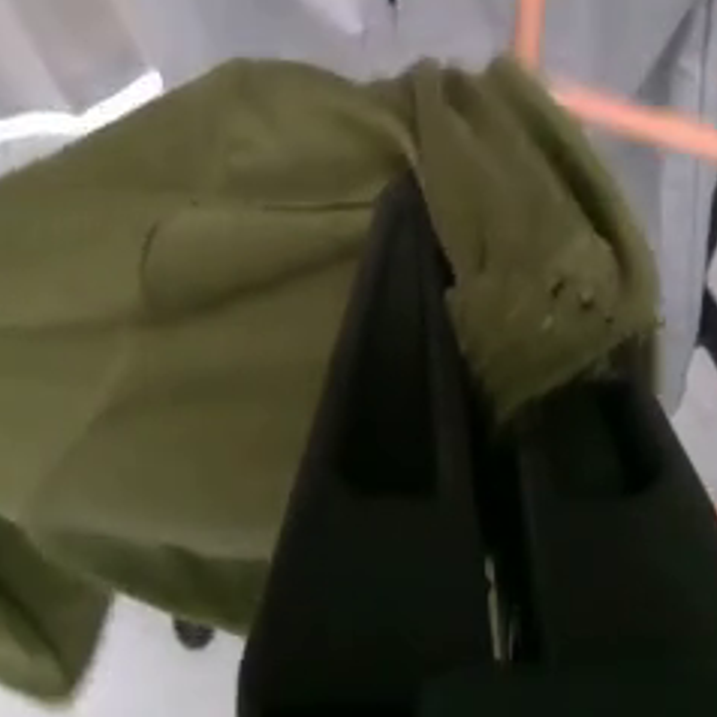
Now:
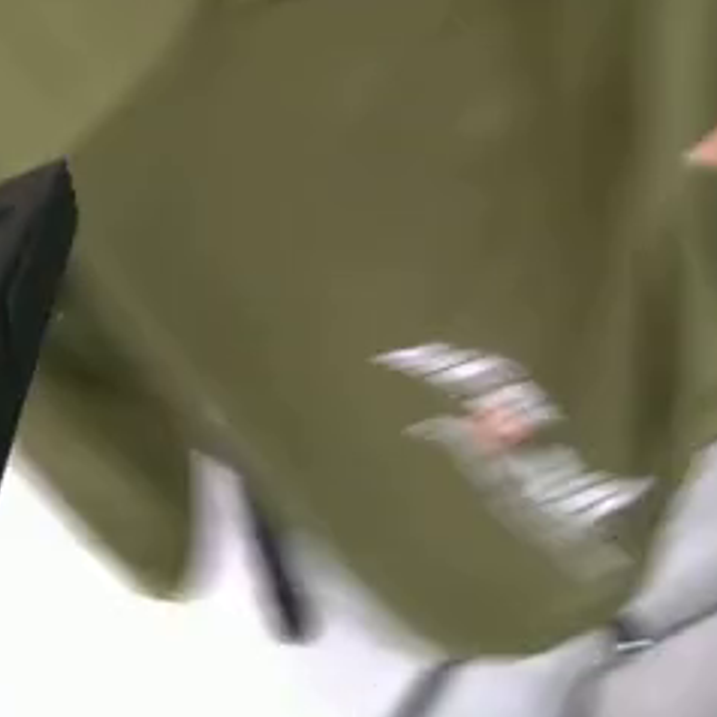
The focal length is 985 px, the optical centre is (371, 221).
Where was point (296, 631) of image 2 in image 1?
[191, 641]
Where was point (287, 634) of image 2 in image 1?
[185, 643]
